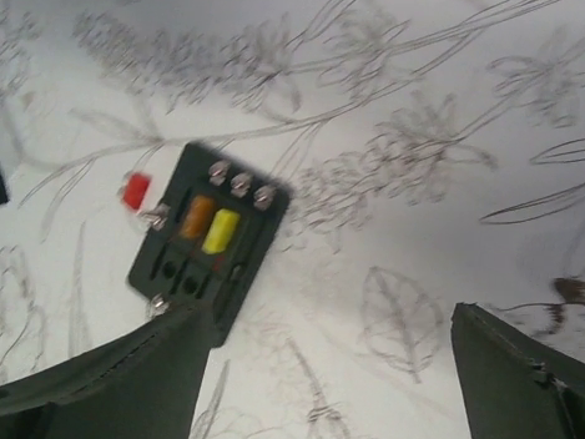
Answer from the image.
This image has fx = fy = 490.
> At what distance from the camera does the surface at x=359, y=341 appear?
20.8cm
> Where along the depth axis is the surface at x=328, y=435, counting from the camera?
20.9cm
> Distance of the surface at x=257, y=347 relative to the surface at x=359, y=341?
5.3cm
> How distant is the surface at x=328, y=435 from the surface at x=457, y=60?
17.0cm
